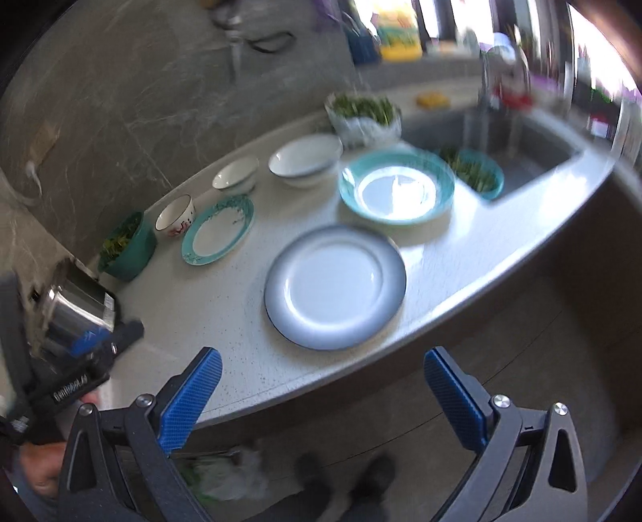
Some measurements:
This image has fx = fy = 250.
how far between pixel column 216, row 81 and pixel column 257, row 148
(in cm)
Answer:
about 22.7 cm
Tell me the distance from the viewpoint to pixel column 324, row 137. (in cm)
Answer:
about 48.8 cm
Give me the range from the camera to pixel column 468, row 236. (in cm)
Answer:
about 32.4 cm
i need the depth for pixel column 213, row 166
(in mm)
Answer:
about 568 mm
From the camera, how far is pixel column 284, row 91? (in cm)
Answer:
about 50.1 cm
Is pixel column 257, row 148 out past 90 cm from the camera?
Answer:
no
